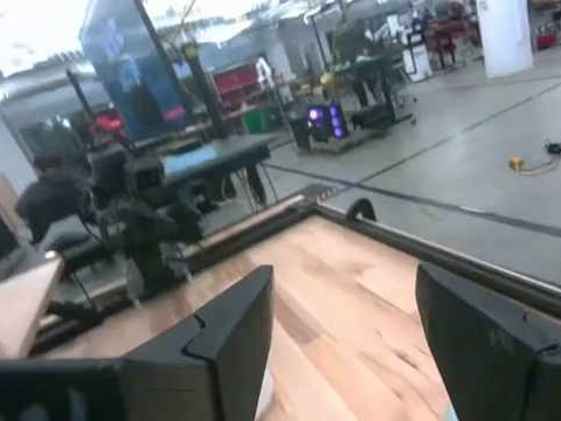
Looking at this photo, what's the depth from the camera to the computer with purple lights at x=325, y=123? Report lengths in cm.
518.1
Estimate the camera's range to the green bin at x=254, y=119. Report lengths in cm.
567.2
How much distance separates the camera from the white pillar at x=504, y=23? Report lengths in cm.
508.1
